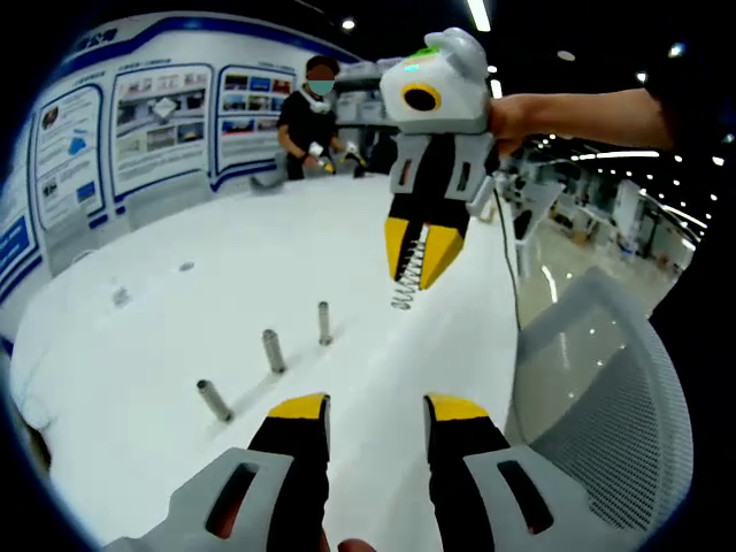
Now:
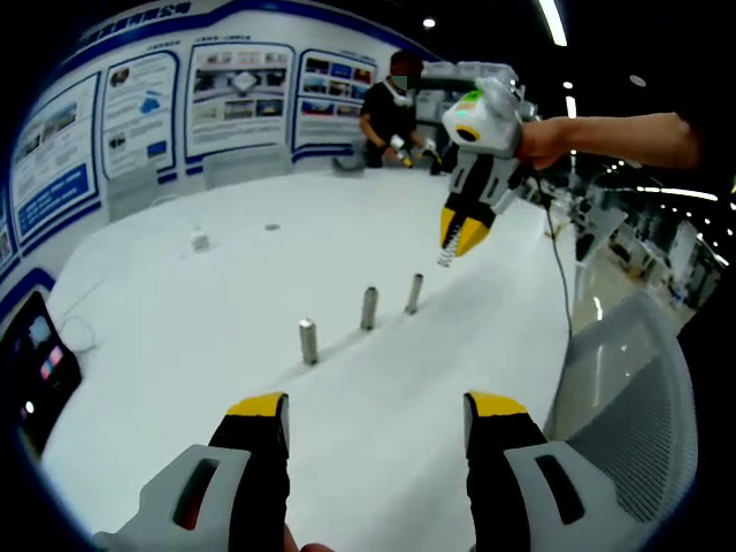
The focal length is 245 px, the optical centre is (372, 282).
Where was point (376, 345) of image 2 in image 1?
[292, 389]
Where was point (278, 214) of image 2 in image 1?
[196, 249]
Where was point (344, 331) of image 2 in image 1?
[257, 378]
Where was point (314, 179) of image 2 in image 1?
[234, 203]
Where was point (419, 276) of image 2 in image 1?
[324, 304]
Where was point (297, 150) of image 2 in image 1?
[220, 173]
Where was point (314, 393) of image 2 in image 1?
hidden
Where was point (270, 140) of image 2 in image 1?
[194, 167]
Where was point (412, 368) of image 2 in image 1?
[334, 409]
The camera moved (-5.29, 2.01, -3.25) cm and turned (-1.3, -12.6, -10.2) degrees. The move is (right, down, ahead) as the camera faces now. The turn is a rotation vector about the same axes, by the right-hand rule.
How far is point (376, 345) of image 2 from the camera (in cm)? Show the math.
Same point in image 1: (292, 389)
Lens distortion: too large to triangulate
Estimated depth ≈ 27.3 cm
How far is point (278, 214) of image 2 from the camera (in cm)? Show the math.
Same point in image 1: (196, 249)
Lens distortion: too large to triangulate
Estimated depth ≈ 57.9 cm
